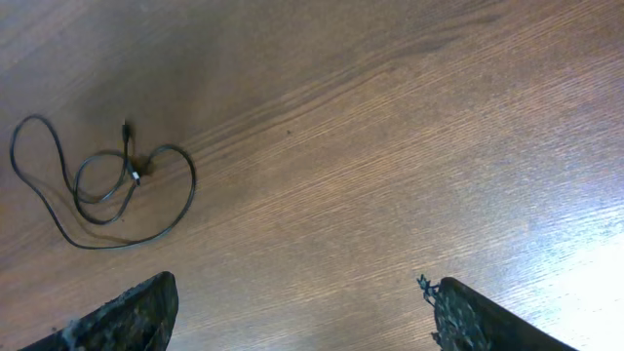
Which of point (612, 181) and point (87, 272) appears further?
point (87, 272)

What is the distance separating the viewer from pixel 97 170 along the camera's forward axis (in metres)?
0.410

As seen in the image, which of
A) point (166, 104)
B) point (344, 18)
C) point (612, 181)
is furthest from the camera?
point (166, 104)

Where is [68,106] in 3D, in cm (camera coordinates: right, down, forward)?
(-33.1, -9.3, 43.2)

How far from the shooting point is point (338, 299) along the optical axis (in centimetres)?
31.0

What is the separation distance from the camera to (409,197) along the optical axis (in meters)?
0.295

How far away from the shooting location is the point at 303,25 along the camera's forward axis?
33.4 cm

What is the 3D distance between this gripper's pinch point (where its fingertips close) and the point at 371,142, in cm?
23.1

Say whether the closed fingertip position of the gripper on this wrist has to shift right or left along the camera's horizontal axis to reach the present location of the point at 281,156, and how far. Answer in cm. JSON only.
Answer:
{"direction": "left", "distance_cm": 2.9}

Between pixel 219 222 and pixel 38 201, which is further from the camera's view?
pixel 38 201

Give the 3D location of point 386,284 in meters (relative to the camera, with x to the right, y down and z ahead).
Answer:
(0.073, 0.103, 0.298)

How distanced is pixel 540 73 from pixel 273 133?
250mm

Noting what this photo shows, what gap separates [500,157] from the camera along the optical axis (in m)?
0.274

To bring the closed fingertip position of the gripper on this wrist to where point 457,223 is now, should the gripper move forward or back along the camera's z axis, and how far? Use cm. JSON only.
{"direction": "forward", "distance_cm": 18.7}

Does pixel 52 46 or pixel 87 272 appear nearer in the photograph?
pixel 87 272

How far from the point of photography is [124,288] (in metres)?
0.389

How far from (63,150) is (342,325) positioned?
0.429 m

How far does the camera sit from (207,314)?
353mm

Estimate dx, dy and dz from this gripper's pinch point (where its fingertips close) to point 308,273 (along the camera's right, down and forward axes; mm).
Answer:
(0, 65, 226)

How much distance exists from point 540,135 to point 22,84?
0.656m

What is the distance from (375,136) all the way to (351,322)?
18.2cm

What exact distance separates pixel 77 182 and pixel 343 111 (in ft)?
1.205

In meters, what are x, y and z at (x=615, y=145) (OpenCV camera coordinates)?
(0.245, -0.023, 0.251)

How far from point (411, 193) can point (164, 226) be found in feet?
0.929

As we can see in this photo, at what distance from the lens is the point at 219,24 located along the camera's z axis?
0.365m

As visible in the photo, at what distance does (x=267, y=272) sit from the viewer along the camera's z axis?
13.13 inches

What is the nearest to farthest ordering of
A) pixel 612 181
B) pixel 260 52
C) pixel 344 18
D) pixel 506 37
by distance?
pixel 612 181 < pixel 506 37 < pixel 344 18 < pixel 260 52
